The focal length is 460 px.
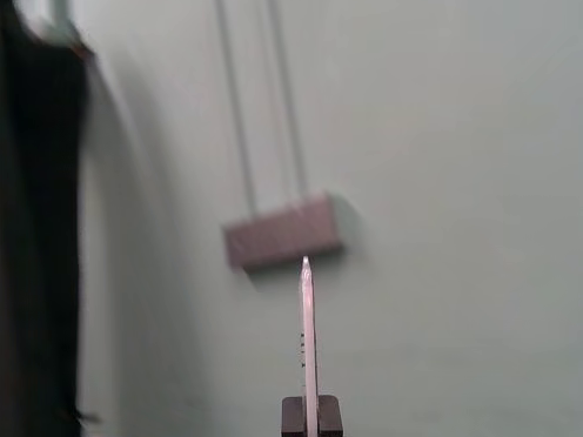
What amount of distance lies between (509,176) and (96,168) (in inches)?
42.65

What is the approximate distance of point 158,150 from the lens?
1114mm

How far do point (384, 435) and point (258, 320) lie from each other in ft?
1.038

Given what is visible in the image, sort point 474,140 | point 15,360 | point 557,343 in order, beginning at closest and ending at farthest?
point 557,343 < point 474,140 < point 15,360

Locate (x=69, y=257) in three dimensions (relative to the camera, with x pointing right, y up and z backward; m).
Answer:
(-0.575, -0.102, -1.181)

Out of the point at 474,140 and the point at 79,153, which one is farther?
the point at 79,153

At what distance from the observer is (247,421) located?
910mm

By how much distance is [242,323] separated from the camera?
3.032ft

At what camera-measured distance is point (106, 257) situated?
1.262 m

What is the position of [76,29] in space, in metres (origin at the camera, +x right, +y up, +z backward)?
(-0.630, 0.553, -1.367)

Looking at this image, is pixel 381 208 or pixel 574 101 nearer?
pixel 574 101

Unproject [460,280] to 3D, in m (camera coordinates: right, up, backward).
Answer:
(0.237, -0.087, -0.650)

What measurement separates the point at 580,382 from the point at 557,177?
9.85 inches

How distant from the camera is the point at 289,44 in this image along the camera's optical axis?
85.8cm

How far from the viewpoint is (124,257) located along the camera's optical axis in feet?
3.958

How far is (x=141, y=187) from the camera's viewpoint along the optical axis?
1157mm

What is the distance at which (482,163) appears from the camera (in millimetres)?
638

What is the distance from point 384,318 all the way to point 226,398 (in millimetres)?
426

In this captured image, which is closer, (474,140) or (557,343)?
(557,343)

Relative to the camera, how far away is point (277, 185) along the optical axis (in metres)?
0.866

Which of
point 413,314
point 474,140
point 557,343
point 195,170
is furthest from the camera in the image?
point 195,170

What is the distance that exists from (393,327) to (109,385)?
35.45 inches

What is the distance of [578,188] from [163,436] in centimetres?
101.2
